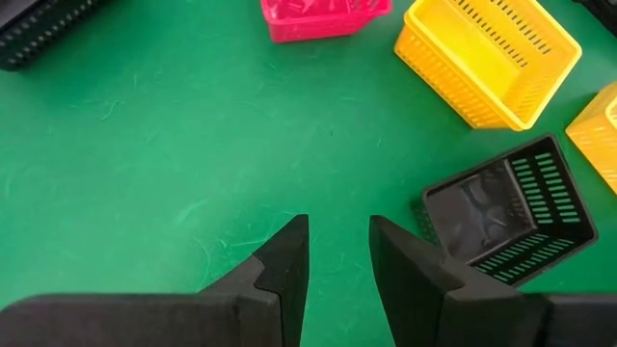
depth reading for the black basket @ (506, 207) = 34.2 centimeters
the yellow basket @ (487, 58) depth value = 35.2 centimeters
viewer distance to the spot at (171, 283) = 27.2 centimeters
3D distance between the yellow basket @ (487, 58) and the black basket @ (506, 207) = 17.0 centimeters
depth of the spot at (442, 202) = 32.8 centimeters
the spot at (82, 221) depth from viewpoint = 26.3 centimeters
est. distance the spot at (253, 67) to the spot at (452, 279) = 28.8 centimeters
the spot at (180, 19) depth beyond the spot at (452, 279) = 23.5 centimeters
